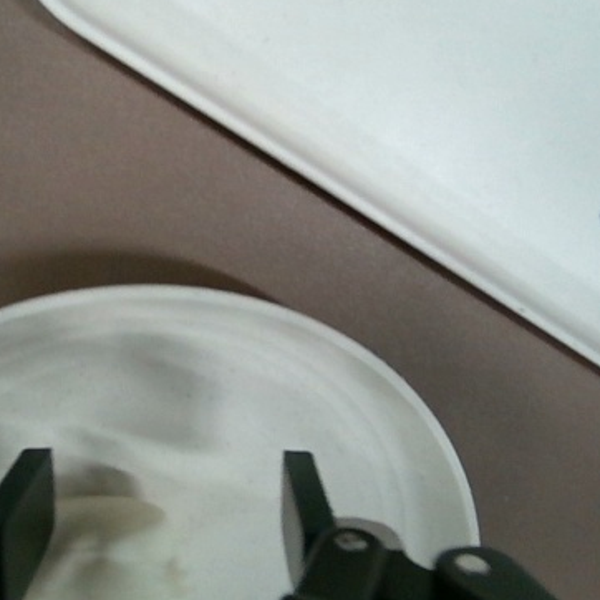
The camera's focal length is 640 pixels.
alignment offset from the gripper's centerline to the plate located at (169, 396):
0.1 centimetres to the right / 2.7 centimetres up
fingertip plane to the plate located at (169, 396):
0.6 centimetres
